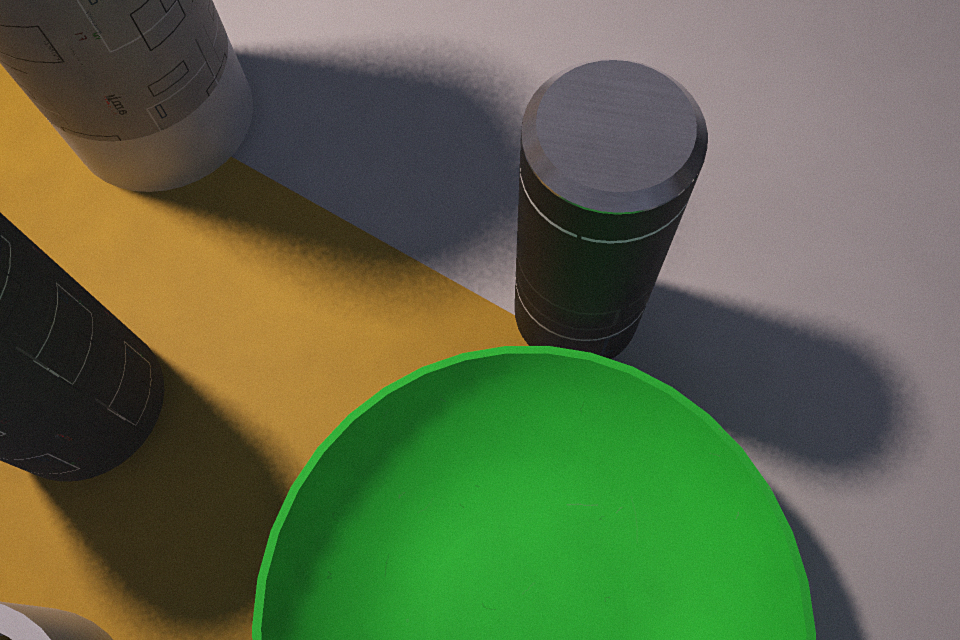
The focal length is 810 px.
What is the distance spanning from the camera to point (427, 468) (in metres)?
0.31

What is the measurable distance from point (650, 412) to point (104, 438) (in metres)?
0.20

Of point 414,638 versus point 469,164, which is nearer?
point 414,638

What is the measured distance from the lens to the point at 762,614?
275 mm

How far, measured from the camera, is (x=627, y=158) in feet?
0.73

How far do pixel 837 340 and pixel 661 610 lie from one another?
0.454 ft

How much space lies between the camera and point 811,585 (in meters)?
0.31

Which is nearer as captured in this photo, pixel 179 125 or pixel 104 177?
pixel 179 125

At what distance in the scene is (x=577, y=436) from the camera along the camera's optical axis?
1.029ft

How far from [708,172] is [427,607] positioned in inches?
9.07

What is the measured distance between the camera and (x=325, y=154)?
0.39 meters

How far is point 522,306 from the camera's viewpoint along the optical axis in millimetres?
316

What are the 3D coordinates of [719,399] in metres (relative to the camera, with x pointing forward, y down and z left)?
(0.336, 0.033, -0.099)

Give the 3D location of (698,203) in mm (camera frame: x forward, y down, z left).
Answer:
(373, -54, -101)

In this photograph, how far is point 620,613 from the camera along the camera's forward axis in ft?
0.98

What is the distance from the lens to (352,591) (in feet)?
0.97

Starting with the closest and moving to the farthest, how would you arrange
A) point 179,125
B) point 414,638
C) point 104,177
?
point 414,638
point 179,125
point 104,177

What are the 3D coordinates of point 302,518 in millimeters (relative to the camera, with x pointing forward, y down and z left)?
(284, 70, 62)

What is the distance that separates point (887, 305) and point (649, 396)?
0.13 m

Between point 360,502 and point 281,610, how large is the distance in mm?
47

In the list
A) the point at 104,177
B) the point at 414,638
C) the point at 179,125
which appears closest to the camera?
the point at 414,638

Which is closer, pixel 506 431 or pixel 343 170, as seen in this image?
pixel 506 431

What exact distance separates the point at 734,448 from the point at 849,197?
15.8 centimetres
